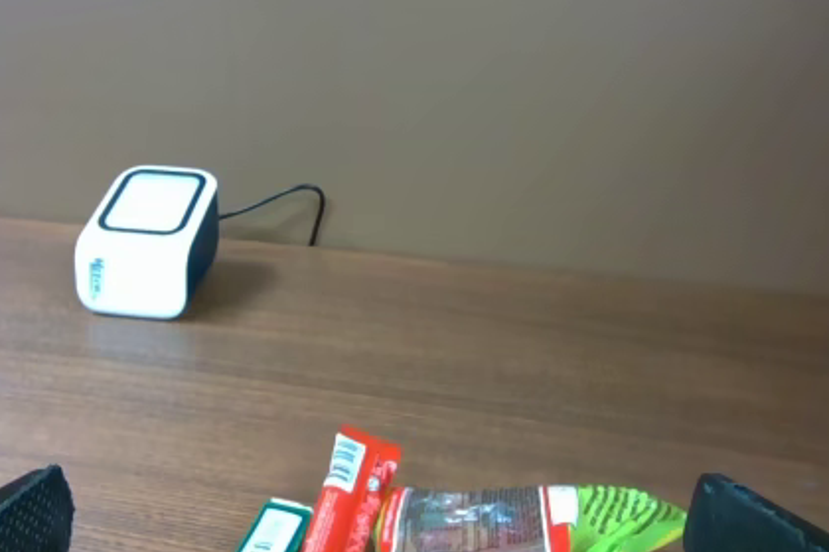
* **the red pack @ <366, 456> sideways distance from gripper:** Left 7 millimeters.
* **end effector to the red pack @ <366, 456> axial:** 152 millimeters.
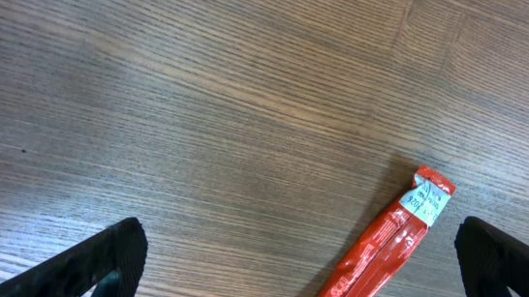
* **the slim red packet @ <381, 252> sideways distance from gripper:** Right 50 millimeters.
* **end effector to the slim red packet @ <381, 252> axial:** 71 millimeters.
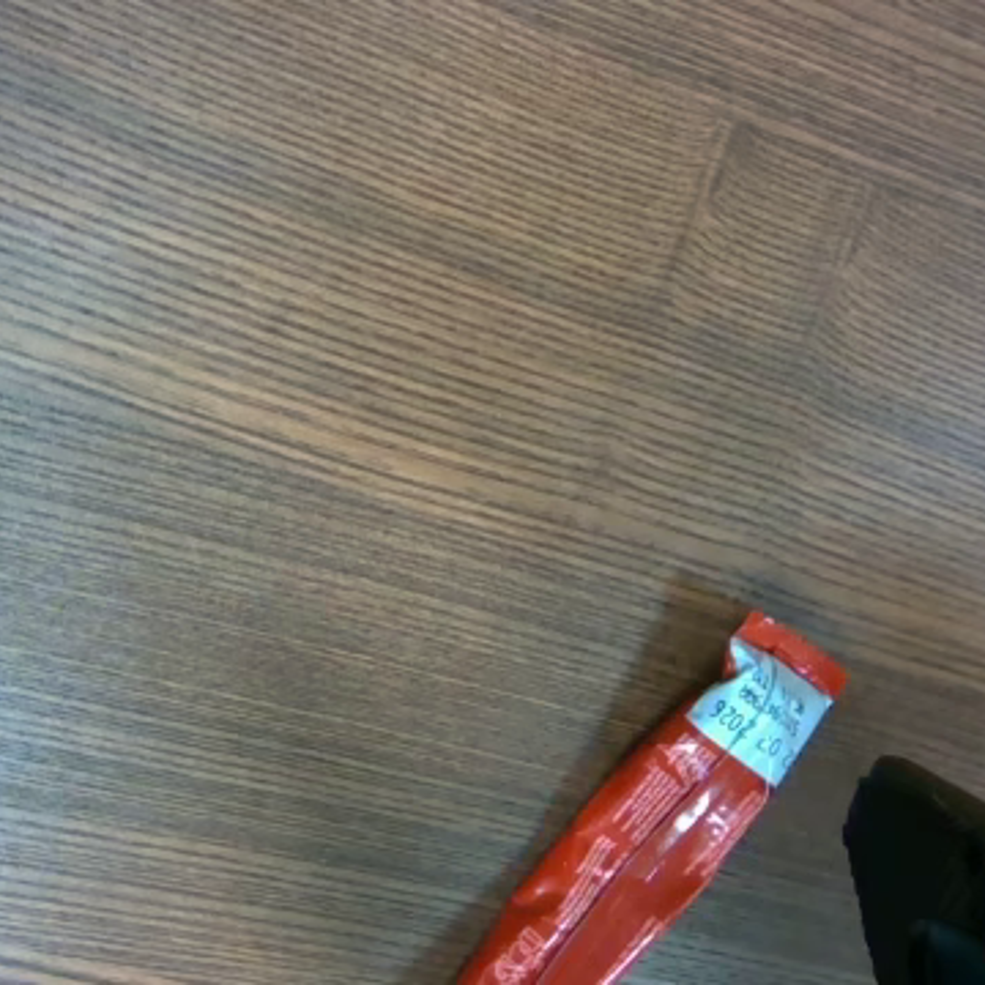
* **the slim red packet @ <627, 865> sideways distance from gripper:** Right 48 millimeters.
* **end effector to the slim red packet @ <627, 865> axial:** 71 millimeters.
